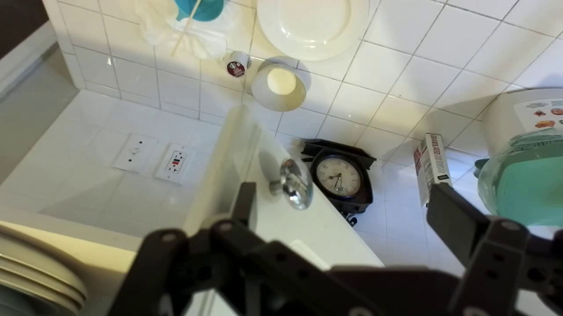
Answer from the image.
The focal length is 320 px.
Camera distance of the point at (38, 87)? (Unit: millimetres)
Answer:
That's 878 mm.
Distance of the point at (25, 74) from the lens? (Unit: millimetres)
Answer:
About 895 mm from the camera.
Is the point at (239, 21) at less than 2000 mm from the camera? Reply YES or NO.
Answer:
YES
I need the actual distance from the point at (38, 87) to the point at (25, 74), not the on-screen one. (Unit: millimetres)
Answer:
It's about 65 mm.
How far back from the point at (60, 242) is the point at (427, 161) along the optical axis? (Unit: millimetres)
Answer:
Just about 379 mm.
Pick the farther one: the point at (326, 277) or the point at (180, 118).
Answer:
The point at (180, 118) is deeper.
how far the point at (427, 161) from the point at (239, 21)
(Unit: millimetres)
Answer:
Around 546 mm.
